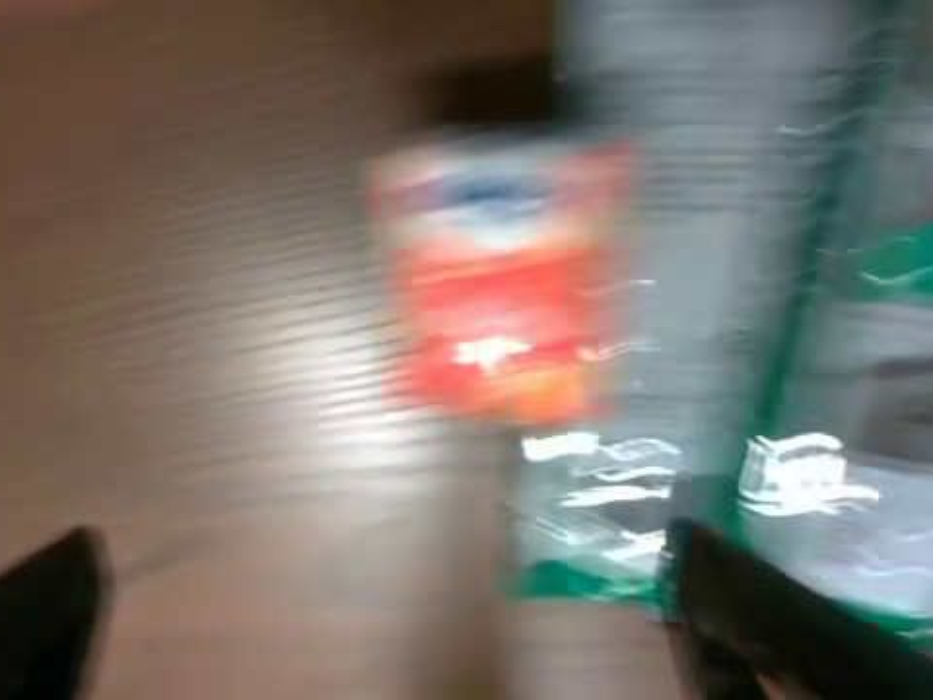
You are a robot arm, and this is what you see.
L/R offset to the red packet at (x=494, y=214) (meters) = 0.028 right
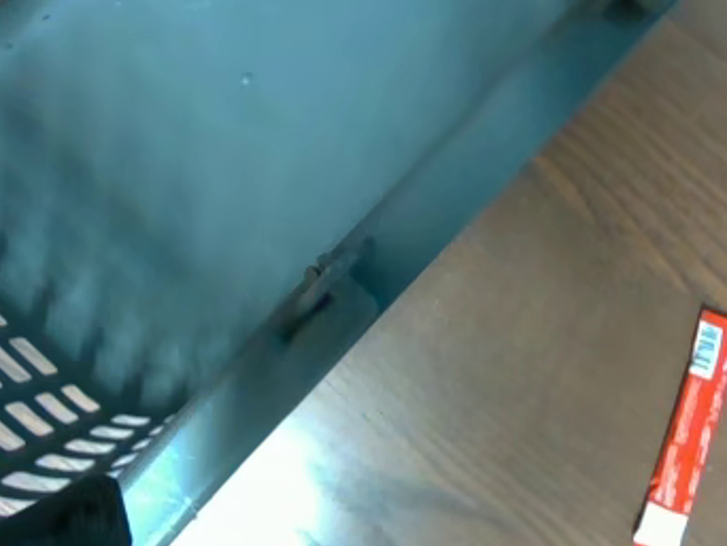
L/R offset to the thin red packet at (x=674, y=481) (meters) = 0.135 right
